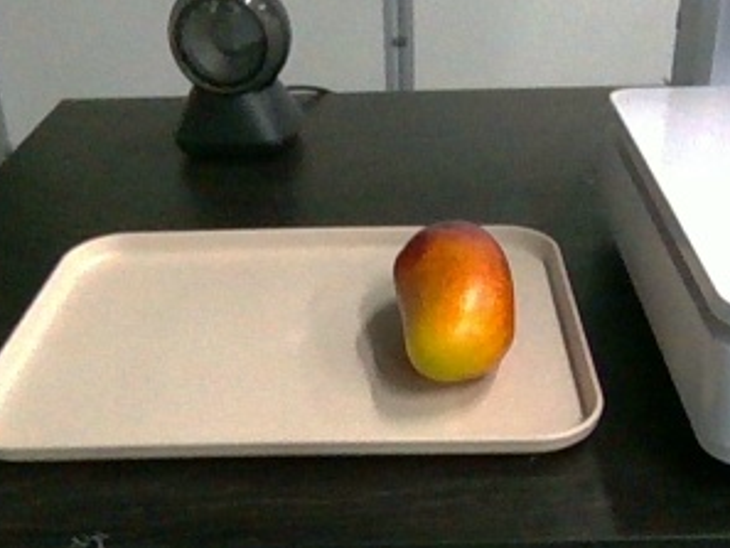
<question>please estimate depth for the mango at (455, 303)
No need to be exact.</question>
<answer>Approximately 18 in.</answer>
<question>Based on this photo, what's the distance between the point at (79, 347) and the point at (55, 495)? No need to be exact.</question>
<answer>Approximately 5 in.</answer>
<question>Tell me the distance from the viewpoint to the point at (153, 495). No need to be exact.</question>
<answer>Approximately 17 in.</answer>
